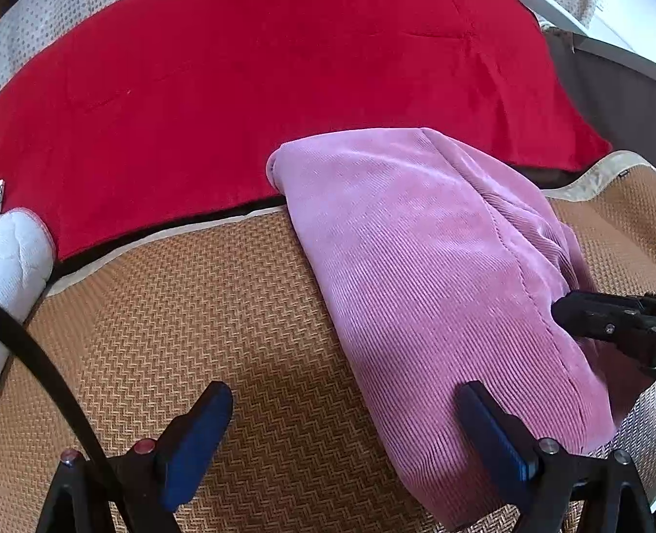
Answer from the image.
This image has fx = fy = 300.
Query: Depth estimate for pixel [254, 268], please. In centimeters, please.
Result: about 25.5 centimeters
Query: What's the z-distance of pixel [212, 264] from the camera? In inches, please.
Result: about 10.6 inches
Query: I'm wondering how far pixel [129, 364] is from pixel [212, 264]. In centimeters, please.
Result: about 12.1 centimeters
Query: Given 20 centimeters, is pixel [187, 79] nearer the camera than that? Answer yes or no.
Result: no
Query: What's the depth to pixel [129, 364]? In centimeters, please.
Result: about 18.9 centimeters
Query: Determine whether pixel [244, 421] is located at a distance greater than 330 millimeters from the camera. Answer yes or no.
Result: no
